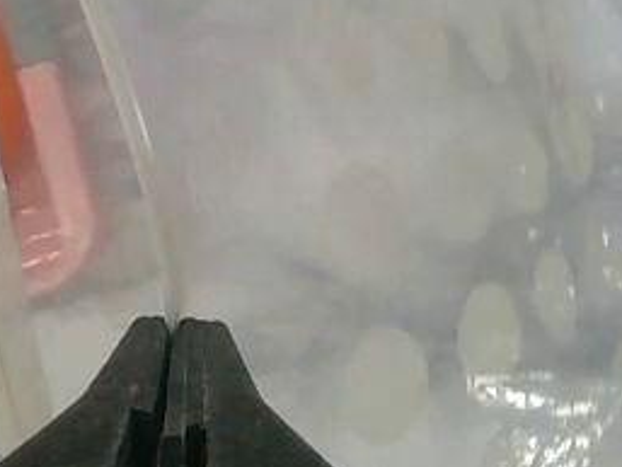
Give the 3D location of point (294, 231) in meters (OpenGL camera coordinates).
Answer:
(-0.007, 0.001, -0.346)

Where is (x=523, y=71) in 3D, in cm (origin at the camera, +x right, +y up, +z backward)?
(7.8, 6.0, -35.8)

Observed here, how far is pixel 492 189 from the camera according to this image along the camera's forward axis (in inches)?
14.10

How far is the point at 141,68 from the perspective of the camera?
33.6 centimetres

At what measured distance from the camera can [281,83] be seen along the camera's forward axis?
0.348 meters

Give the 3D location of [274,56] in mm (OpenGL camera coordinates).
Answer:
(-14, 65, -348)

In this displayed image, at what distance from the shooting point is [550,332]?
14.13 inches

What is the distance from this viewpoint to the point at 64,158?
0.886 feet

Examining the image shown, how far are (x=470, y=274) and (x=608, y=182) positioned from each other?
6.1 centimetres

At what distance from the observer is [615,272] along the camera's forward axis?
35.9 cm

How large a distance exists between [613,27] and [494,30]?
0.140 feet

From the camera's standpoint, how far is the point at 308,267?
347mm

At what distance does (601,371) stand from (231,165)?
15.4cm

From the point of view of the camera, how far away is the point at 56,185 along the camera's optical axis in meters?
0.269

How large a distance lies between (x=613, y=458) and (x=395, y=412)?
3.16 inches

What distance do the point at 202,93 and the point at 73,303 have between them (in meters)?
0.091

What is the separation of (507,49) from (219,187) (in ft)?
0.387

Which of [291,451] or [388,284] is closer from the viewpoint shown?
[291,451]

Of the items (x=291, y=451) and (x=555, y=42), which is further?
(x=555, y=42)

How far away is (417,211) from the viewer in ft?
1.165
